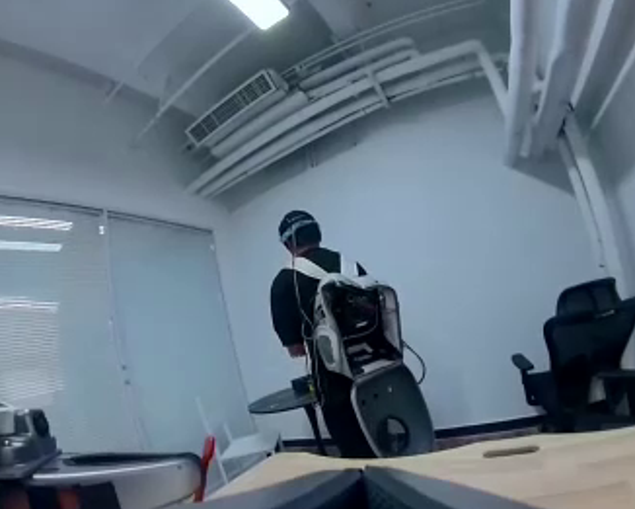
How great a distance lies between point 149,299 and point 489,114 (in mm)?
3053

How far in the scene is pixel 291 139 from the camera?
8.312 ft

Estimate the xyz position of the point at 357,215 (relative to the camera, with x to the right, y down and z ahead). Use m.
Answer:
(0.328, -0.331, 2.482)

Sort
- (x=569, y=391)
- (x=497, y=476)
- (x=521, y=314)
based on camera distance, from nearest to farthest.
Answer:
1. (x=497, y=476)
2. (x=569, y=391)
3. (x=521, y=314)

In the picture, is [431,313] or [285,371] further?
[285,371]

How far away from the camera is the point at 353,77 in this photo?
2.158m

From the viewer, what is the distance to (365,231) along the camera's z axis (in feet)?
7.942

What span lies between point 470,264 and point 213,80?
259.8cm

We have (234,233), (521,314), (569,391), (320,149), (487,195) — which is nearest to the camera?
(569,391)

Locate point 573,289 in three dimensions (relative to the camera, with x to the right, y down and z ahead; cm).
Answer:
(112.4, 10.1, 101.2)

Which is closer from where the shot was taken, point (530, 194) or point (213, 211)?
point (530, 194)

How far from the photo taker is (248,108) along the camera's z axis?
89.22 inches

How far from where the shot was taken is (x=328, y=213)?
2621 millimetres

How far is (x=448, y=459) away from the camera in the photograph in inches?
19.30

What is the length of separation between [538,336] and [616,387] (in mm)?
730

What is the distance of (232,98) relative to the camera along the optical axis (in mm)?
2254

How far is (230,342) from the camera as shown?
2.716 m

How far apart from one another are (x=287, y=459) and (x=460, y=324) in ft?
5.395

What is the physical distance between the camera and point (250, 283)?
112.51 inches

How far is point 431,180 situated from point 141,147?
8.371ft

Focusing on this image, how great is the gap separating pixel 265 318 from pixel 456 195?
1933mm

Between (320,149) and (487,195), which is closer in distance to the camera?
(487,195)

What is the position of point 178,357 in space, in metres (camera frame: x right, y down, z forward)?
(-1.150, 0.787, 2.206)
